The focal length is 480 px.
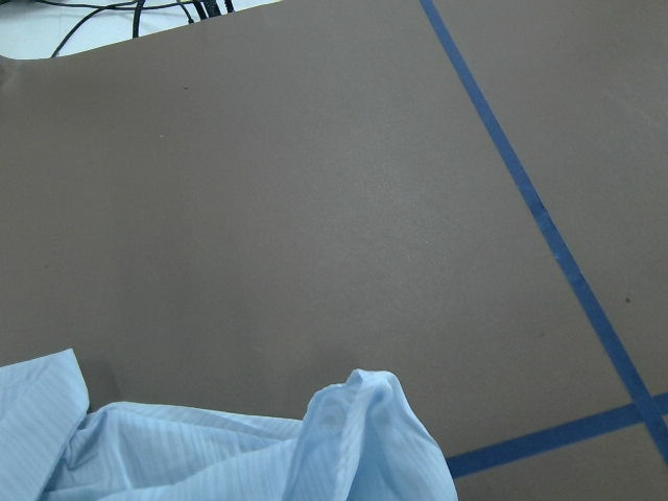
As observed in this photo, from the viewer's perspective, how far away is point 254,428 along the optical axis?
0.867 ft

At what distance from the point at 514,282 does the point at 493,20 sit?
0.776ft

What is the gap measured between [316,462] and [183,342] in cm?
11.6

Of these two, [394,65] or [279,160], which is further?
[394,65]

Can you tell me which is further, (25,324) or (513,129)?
(513,129)

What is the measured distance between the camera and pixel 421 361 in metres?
0.273

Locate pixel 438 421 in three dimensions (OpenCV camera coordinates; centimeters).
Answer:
(5.5, 9.2, 25.7)

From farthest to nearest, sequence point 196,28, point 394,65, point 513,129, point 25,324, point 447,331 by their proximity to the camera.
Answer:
point 196,28 > point 394,65 > point 513,129 > point 25,324 > point 447,331

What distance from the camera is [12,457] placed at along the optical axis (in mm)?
270

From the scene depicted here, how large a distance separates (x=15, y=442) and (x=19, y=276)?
110mm

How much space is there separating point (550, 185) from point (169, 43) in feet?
1.102

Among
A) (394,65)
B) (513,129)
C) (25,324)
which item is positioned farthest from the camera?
(394,65)

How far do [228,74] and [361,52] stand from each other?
0.365 ft

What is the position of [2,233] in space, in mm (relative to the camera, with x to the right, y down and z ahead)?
(-238, -11, 344)

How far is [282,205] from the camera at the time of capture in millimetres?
332

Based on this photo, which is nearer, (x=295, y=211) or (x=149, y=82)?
(x=295, y=211)

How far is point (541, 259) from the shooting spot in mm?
295

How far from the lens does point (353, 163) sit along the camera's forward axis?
0.343 metres

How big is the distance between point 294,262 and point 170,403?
0.110 m

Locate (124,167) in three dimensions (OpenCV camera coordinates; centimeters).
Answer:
(-15.8, -6.1, 36.1)

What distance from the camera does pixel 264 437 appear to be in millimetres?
261

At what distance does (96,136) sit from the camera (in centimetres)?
38.0

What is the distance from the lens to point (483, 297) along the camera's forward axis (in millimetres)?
287
